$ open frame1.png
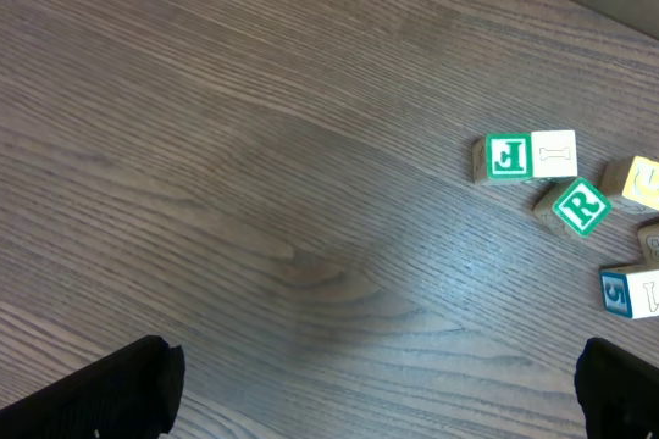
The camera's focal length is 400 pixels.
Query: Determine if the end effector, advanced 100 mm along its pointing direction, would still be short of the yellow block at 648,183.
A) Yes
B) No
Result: A
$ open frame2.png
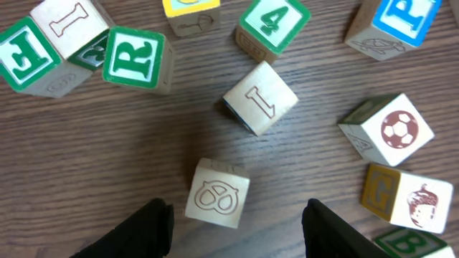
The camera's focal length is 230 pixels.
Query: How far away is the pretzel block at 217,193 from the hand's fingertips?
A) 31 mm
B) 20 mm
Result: A
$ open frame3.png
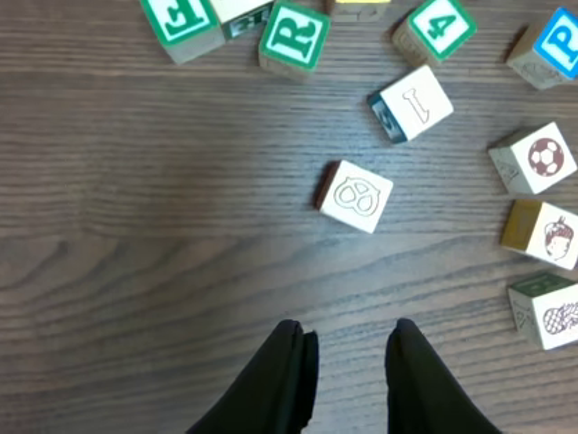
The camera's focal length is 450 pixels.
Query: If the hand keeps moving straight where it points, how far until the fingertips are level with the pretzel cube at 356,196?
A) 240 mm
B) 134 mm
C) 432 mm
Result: B
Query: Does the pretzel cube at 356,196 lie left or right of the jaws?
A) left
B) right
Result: B
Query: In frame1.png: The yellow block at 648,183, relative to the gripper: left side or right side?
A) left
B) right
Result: B
